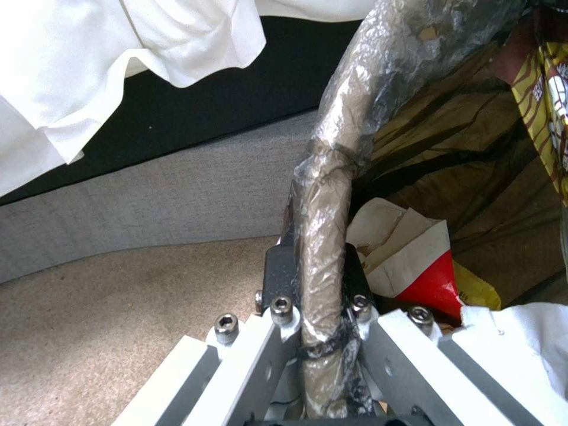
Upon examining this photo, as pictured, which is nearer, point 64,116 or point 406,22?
point 406,22

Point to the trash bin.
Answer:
[331, 194]

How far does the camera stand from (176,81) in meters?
0.340

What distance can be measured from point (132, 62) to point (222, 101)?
12.1 cm

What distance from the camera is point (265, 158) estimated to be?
46.6 centimetres

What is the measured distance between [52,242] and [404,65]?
66.8 cm

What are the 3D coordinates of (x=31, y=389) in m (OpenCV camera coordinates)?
(-0.398, 0.207, 0.450)

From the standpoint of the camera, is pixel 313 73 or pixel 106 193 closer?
pixel 313 73

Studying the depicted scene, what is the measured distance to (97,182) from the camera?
0.484m

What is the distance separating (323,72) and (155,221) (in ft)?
1.195

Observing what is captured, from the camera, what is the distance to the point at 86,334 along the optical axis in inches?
19.33

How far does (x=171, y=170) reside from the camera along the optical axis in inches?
18.75

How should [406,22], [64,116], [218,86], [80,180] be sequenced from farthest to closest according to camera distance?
[80,180], [218,86], [64,116], [406,22]

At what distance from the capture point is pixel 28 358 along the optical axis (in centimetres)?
47.8

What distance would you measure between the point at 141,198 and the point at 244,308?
0.234m

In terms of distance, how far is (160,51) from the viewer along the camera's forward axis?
0.316 meters

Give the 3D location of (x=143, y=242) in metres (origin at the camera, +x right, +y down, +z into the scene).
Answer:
(-0.278, 0.042, 0.571)

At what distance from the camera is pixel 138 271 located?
0.551m
